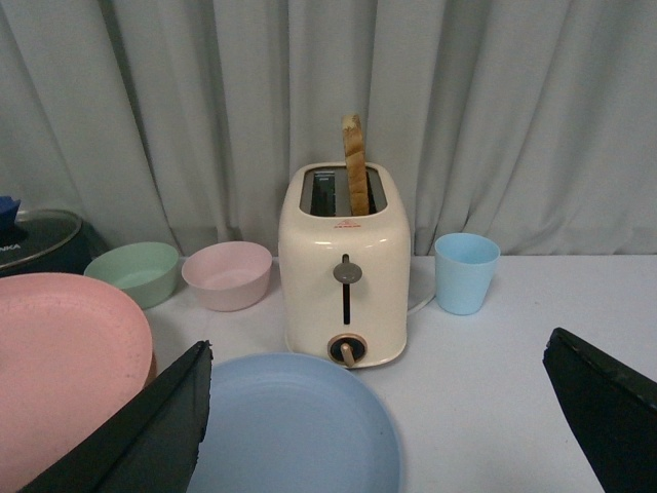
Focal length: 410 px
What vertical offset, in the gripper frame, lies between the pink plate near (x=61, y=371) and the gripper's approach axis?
You need 227 millimetres down.

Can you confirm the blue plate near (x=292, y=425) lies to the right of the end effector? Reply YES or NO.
NO

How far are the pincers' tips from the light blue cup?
Roughly 397 millimetres.

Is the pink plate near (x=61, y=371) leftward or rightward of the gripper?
Going by the photo, left.

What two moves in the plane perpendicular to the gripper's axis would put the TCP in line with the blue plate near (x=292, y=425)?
You'd move 42 millimetres left and 255 millimetres down.

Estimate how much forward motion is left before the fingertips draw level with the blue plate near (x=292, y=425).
167 millimetres along the approach axis.

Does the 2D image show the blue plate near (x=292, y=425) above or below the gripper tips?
The blue plate near (x=292, y=425) appears below the gripper tips in the 2D image.

